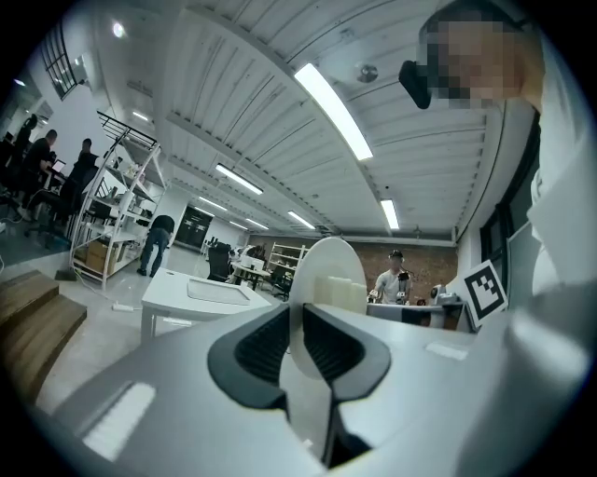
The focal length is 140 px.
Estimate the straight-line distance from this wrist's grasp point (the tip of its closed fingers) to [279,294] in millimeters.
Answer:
4327

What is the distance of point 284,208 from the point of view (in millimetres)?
4481

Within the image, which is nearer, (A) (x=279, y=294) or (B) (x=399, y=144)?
(B) (x=399, y=144)

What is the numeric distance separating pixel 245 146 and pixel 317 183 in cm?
155.2

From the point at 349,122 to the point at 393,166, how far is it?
1.111m

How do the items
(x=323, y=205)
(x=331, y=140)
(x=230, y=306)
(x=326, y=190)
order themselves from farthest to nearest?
1. (x=323, y=205)
2. (x=326, y=190)
3. (x=331, y=140)
4. (x=230, y=306)

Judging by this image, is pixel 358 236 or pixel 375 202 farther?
pixel 358 236

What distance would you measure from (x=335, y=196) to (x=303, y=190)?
2.429 ft

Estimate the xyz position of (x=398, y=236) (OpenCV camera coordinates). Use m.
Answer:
(2.905, -0.034, 3.478)

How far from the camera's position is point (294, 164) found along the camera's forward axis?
2.389 meters

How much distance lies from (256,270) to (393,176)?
3.081 m

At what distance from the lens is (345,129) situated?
3.701 feet

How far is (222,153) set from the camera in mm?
2175

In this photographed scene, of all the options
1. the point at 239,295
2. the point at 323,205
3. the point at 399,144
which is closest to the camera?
the point at 239,295

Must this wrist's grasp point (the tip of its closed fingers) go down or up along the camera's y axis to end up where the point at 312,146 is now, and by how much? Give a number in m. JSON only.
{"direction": "up", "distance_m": 1.405}

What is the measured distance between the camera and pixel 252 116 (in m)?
1.572

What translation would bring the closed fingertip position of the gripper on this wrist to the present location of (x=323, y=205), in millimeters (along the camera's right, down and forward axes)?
(696, -887, 3464)

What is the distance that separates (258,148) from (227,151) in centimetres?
62.6

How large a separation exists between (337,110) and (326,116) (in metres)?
0.270

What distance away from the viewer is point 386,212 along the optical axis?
2.324 metres

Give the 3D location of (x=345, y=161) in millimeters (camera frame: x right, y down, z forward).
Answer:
(766, -1177, 1962)

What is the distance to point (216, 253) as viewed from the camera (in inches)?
80.84

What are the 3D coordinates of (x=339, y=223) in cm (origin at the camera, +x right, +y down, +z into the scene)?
(136.2, -45.4, 434.7)

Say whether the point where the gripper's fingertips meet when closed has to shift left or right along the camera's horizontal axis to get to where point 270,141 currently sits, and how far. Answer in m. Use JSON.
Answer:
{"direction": "left", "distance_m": 0.423}

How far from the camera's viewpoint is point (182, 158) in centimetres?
291.9

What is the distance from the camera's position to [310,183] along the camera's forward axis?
282.7 cm
